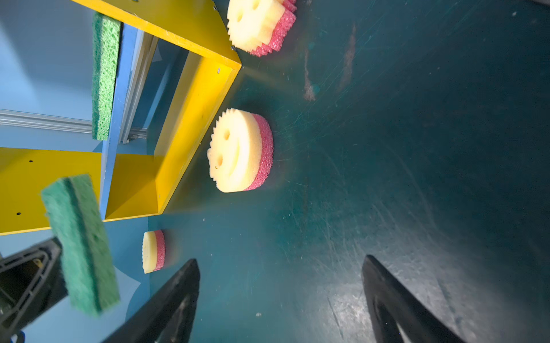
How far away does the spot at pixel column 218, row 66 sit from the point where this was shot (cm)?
33.9
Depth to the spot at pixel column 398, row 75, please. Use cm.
14.5
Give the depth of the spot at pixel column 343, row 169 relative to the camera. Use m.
0.173
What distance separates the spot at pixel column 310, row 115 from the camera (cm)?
20.2
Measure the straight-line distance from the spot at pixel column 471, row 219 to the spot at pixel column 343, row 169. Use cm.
8.4
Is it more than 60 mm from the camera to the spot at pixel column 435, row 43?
yes
